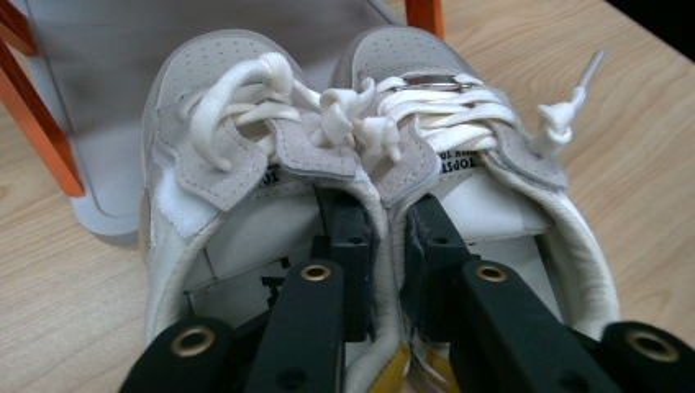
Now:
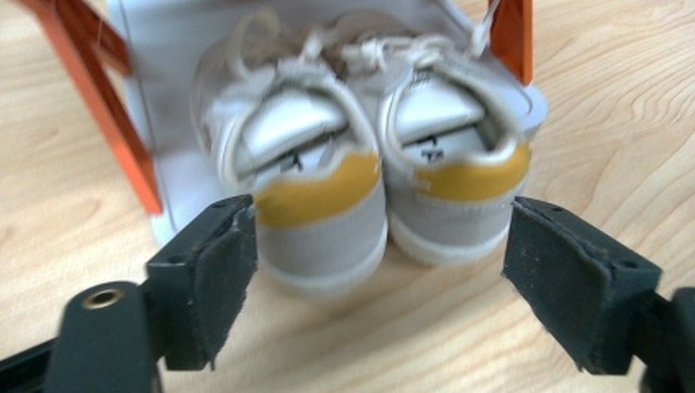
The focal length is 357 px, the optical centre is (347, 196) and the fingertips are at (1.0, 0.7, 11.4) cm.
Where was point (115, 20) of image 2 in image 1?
[14, 1]
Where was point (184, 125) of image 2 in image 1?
[106, 107]
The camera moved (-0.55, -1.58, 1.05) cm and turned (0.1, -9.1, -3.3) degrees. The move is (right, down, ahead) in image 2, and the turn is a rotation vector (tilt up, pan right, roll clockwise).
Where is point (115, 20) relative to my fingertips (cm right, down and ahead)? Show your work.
In image 1: (14, 1)
Lens distortion: small, but the point shifts too little to triangulate reliably
Depth by eye ≈ 25.6 cm
Right of the camera ≈ -16.9 cm
Down from the camera ≈ -12.8 cm
Offset = (right, down, depth) − fingertips = (-16.9, -12.8, 25.6) − (1.0, 0.7, 11.4) = (-17.9, -13.5, 14.2) cm
Would the fingertips close on that exact spot? no
